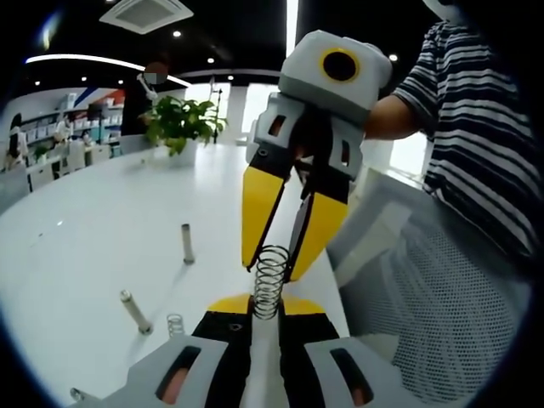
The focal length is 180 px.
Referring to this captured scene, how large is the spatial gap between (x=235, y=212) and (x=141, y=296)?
0.264 meters

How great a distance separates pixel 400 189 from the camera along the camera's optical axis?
0.227 meters

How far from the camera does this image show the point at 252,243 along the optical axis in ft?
0.264

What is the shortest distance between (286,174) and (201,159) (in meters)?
0.943

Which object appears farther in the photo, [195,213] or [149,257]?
[195,213]

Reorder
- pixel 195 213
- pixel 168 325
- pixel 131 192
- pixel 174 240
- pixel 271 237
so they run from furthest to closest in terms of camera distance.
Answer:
pixel 131 192, pixel 195 213, pixel 271 237, pixel 174 240, pixel 168 325

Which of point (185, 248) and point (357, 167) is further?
point (185, 248)

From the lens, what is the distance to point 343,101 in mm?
109

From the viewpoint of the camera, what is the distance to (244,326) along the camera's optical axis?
6.9cm

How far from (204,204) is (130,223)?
0.179 m

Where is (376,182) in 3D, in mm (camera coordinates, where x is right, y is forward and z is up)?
(185, 270, 49)

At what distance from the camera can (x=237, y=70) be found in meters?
3.544

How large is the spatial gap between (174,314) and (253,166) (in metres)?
0.169

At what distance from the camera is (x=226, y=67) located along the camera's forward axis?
11.293 ft

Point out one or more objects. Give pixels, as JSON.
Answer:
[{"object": "spring", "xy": [270, 278]}]

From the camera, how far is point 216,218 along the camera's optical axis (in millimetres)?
351

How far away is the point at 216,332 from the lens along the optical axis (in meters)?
0.061

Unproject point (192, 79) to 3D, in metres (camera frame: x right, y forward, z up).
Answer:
(-2.156, 3.751, 3.704)
